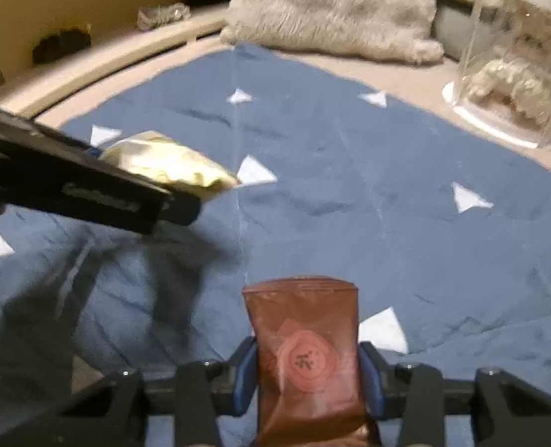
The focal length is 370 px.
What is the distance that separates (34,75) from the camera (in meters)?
0.51

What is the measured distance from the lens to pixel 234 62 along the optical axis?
47.1 cm

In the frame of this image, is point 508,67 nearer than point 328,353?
No

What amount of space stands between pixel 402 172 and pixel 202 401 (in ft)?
0.96

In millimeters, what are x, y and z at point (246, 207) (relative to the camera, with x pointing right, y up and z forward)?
(-22, 12, 287)

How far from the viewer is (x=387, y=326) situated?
0.710 ft

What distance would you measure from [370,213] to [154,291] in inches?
6.73

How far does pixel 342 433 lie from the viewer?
4.12 inches

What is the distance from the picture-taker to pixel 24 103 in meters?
0.41

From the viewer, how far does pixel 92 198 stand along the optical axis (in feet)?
0.38

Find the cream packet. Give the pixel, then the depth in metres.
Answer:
[171, 164], 0.194 metres

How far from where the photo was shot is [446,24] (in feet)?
1.83

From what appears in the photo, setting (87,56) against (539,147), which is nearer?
(539,147)

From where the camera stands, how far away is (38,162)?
98 mm

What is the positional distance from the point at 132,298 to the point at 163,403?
0.529 ft

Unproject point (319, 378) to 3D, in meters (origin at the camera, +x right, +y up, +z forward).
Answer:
(0.014, -0.051, 0.114)

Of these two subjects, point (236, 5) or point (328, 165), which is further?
point (236, 5)

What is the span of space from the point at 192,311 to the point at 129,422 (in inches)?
6.37
